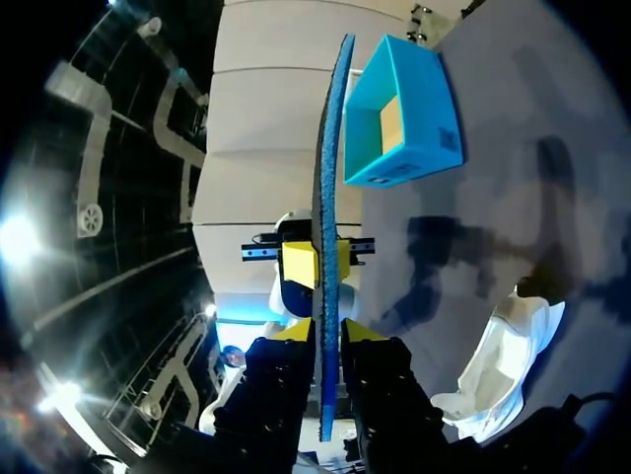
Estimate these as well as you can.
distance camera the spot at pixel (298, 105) 151.9 cm.
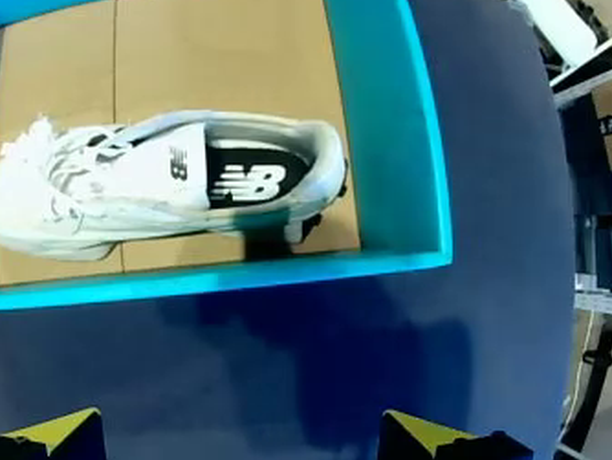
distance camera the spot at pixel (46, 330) 28.4 cm.
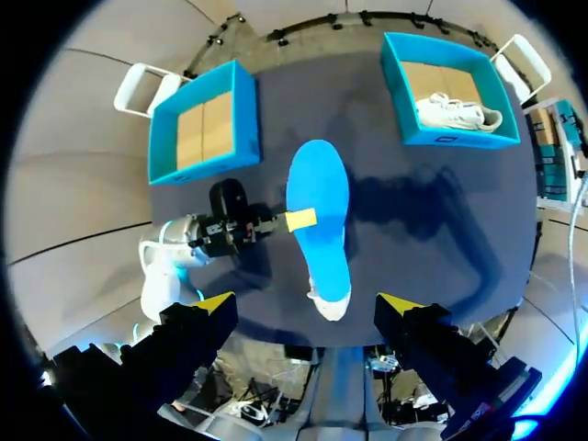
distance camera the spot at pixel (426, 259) 48.5 cm.
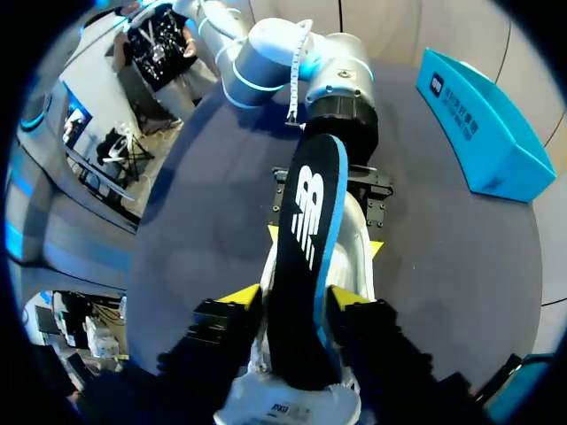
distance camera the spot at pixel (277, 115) 34.1 cm.
